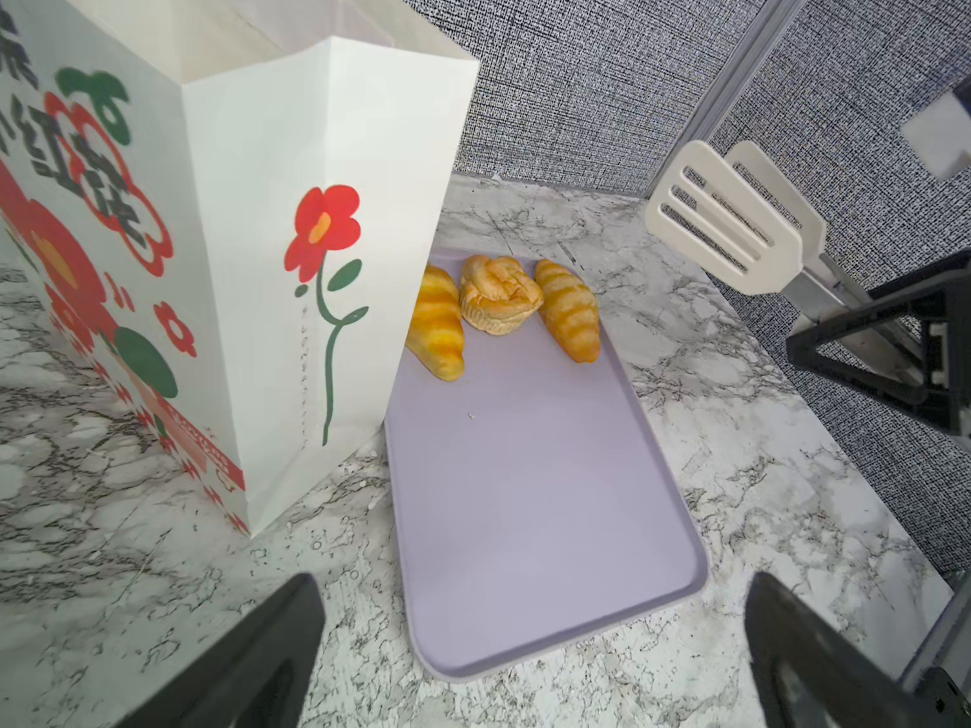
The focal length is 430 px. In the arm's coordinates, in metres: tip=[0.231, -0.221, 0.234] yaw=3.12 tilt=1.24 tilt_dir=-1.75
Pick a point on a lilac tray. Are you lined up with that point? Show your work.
Lilac tray: pixel (528, 490)
Going straight down, the gripper lands at: (366, 710)
Error right in the image: about 0.102 m
Error up in the image: about 0.141 m
Image right, in the arm's axes = (cos(yaw), sin(yaw)) = (cos(3.12), sin(3.12)) = (-1.000, 0.022)
Image up, in the arm's axes = (-sin(yaw), cos(yaw)) = (-0.022, -1.000)
Move = error right * image right + error up * image up = 0.102 * (-1.000, 0.022) + 0.141 * (-0.022, -1.000) = (-0.105, -0.139) m
Goal = tip + move = (0.231, -0.221) + (-0.105, -0.139) = (0.126, -0.360) m
Distance to move = sqrt((-0.105)^2 + (-0.139)^2) = 0.174 m
Lined up (within 0.02 m)? 0.174 >= 0.02, so no
